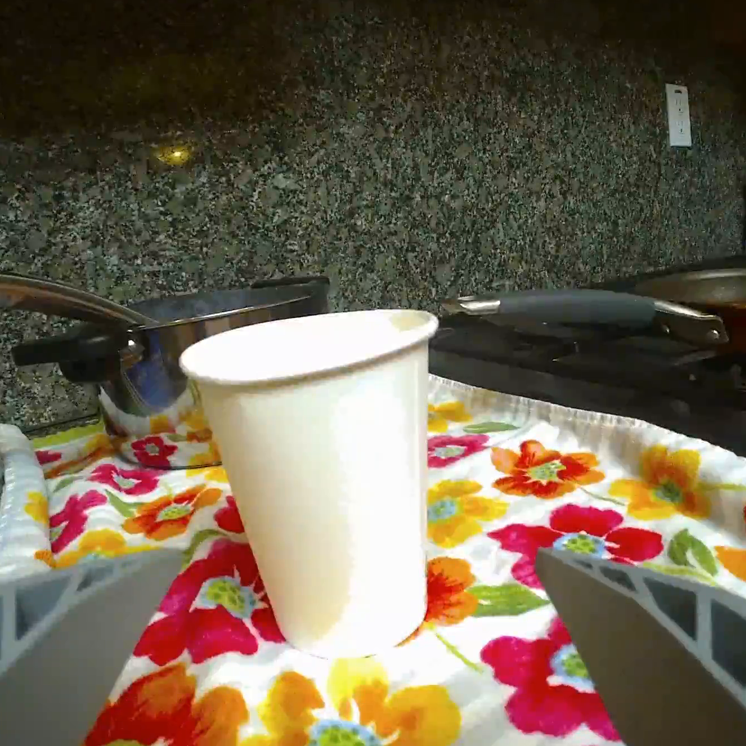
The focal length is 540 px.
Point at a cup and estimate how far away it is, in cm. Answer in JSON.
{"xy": [314, 404], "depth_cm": 14.4}
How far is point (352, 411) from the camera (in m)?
0.148
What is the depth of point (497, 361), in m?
0.480
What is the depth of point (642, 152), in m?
0.888
